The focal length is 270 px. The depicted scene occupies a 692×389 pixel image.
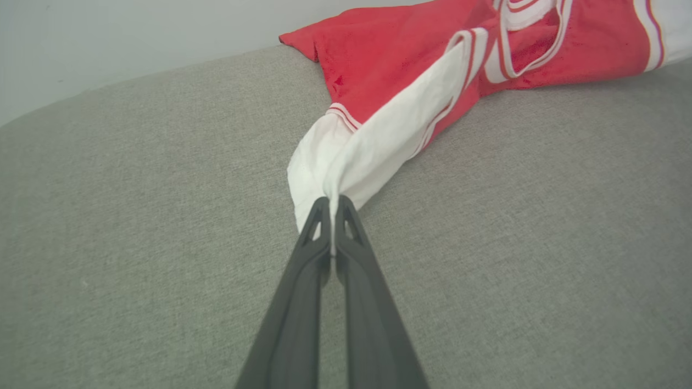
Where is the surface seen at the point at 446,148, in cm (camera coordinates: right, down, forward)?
(8.2, -3.7, 21.7)

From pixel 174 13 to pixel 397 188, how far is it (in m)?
0.485

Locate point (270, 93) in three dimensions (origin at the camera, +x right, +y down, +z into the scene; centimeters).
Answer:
(-7.6, -10.2, 26.6)

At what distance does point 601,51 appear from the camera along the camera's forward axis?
0.771 ft

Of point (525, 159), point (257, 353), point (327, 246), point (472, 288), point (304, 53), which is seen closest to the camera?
point (257, 353)

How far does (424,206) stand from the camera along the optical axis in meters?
0.190

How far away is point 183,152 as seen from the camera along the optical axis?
0.223 meters

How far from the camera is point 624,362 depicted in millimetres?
145

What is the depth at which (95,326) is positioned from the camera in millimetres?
152

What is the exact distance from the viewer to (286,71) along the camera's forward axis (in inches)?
11.47

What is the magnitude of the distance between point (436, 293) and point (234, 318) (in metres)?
0.118

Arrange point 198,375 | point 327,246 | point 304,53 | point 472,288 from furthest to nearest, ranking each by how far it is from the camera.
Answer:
point 304,53, point 472,288, point 198,375, point 327,246

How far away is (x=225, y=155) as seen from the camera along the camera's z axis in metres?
0.219

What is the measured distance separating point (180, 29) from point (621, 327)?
64.2 centimetres

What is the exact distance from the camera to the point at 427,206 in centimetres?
19.0

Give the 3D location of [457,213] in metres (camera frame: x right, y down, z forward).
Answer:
(0.077, 0.013, 0.187)

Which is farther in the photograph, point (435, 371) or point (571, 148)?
point (571, 148)

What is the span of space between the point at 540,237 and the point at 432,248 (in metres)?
0.075

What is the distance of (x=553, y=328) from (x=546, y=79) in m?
0.223

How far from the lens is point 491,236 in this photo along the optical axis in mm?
178

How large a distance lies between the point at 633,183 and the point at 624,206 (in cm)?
2.8

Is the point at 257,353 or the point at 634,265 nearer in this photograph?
the point at 257,353

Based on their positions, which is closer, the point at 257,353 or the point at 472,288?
the point at 257,353
